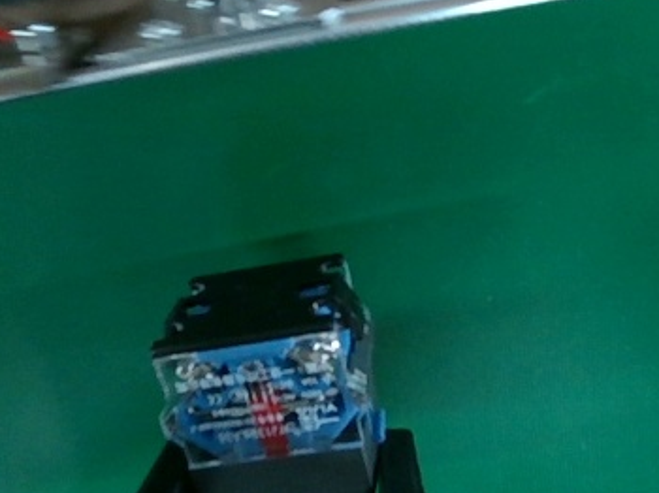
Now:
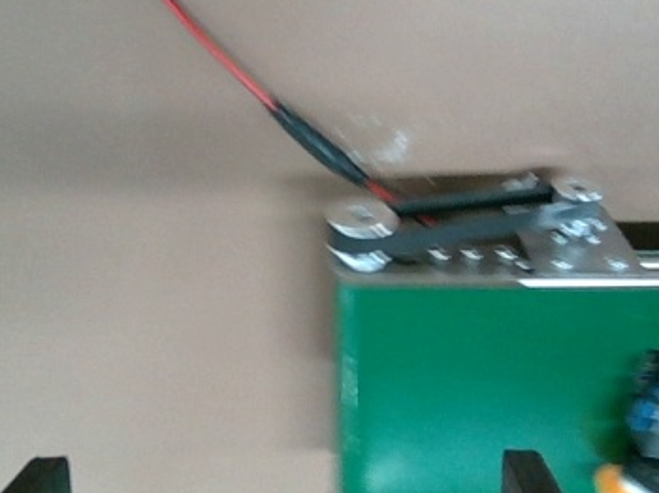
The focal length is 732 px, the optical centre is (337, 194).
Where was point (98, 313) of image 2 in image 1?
out of view
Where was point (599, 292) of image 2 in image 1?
[235, 75]
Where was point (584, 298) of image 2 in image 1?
[210, 95]
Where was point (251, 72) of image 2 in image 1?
out of view
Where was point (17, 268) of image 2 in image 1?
out of view
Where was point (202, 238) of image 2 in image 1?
out of view
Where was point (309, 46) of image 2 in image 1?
out of view
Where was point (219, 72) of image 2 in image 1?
out of view
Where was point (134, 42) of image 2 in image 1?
out of view
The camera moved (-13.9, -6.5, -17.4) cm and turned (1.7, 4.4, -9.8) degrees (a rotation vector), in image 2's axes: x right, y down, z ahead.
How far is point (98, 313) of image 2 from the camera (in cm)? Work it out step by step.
In image 1: out of view, so can't triangulate
Estimated depth ~ 40.0 cm
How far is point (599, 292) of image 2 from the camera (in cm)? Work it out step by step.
In image 1: (235, 75)
Lens distortion: small
Without the rotation = (235, 75) rotated by (-1.7, -4.4, 9.8) degrees = (198, 75)
Parallax in x = 198 - 599 = -401 px
Pixels from centre = 198 - 337 = -139 px
Depth = (focal length * move right - pixels from centre * move ahead) / parallax = (732 * (-13.9) - (-139) * (-17.4)) / (-401) = (-10174.8 - 2418.6) / (-401) = -12593.4 / (-401) = 31.4 cm
